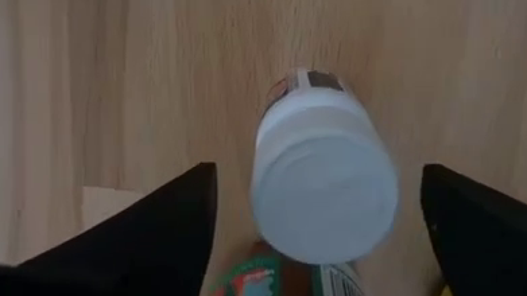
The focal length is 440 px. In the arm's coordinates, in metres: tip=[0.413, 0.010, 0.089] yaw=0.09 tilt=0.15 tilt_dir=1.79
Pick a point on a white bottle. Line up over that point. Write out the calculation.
White bottle: at (322, 193)
Spot straight below the gripper: (328, 188)
Offset right in the picture ≈ -0.003 m
Offset up in the picture ≈ 0.005 m
Picture right, in the arm's axes = (cos(yaw), sin(yaw)) = (cos(0.09), sin(0.09)) = (0.996, 0.090)
Picture up, in the arm's axes = (-sin(yaw), cos(yaw)) = (-0.090, 0.996)
Move = offset right · picture right + offset up · picture up = -0.003 · (0.996, 0.090) + 0.005 · (-0.090, 0.996) = (-0.003, 0.005) m
New position = tip + move = (0.413, 0.010) + (-0.003, 0.005) = (0.410, 0.015) m
Distance to move = √((-0.003)² + 0.005²) = 0.006 m
Already lined up (within 0.02 m)? 0.006 < 0.02, so yes
